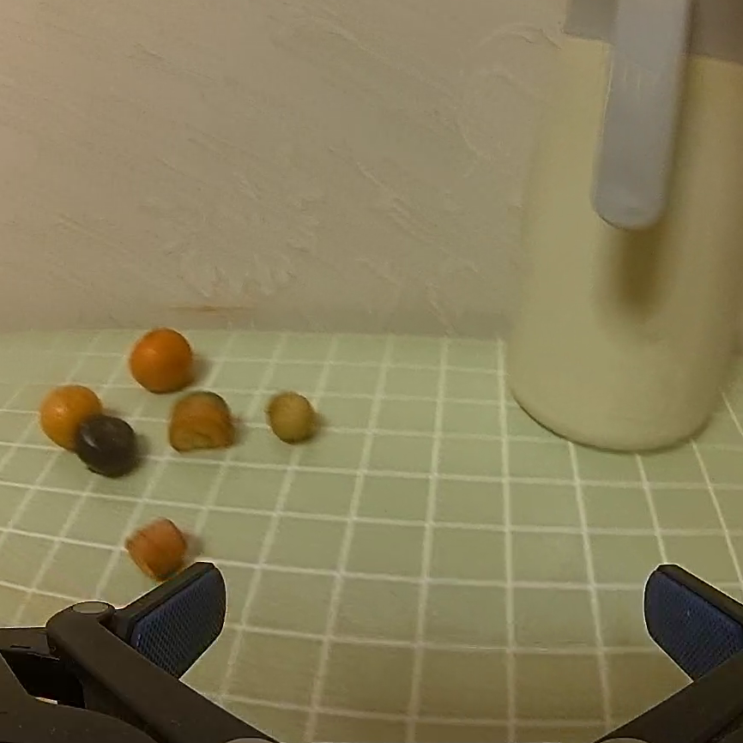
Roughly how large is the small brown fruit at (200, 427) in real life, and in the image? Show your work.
Real size ≈ 3.2 cm
Edge pixels: (197, 391), (203, 448)
Apparent size = √((203 − 197)² + (448 − 391)²) = 57 px
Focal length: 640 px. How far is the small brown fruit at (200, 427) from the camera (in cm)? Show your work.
Distance from the camera = focal length × real size ÷ apparent size = 640 × 3.2 ÷ 57 = 35.9 cm
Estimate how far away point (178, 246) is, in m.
0.445
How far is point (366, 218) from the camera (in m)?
0.429
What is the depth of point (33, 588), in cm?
26.4
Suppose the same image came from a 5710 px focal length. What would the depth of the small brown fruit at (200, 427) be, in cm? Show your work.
Distance from the camera = focal length × real size ÷ apparent size = 5710 × 3.2 ÷ 57 = 320.6 cm
